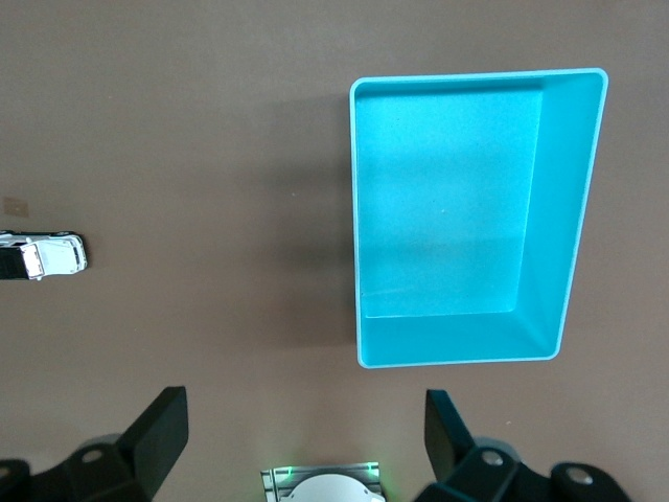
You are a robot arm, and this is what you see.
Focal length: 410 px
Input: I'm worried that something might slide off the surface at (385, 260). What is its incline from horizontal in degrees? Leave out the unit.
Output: 0
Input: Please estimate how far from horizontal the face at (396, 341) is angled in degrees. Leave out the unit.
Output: 88
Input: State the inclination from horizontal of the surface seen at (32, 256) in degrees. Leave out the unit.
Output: 42
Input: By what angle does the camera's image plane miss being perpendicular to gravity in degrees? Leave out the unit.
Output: 21
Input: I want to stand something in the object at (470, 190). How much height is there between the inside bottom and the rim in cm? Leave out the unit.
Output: 9.8
